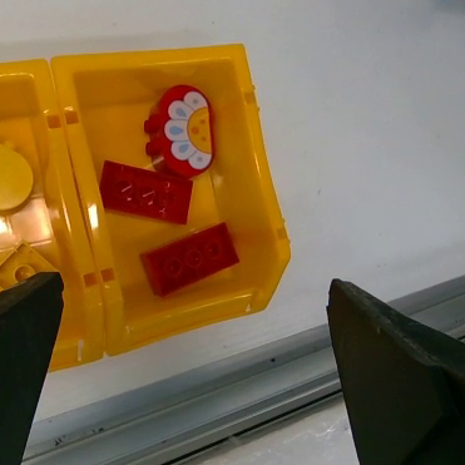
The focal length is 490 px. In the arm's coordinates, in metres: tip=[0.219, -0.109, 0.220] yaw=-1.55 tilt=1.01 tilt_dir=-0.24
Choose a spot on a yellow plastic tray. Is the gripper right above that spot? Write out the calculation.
Yellow plastic tray: at (109, 93)
Spot straight below the gripper: (112, 279)
Error right in the image ≈ 0.002 m
Error up in the image ≈ 0.118 m
Image right, in the arm's axes = (cos(yaw), sin(yaw)) = (cos(-1.55), sin(-1.55)) = (0.021, -1.000)
Image up, in the arm's axes = (-sin(yaw), cos(yaw)) = (1.000, 0.021)
Move = error right * image right + error up * image up = 0.002 * (0.021, -1.000) + 0.118 * (1.000, 0.021) = (0.118, 0.000) m
Goal = tip + move = (0.219, -0.109) + (0.118, 0.000) = (0.337, -0.109) m
Distance to move = sqrt(0.118^2 + 0.000^2) = 0.118 m
Lined up (within 0.02 m)? 0.118 >= 0.02, so no
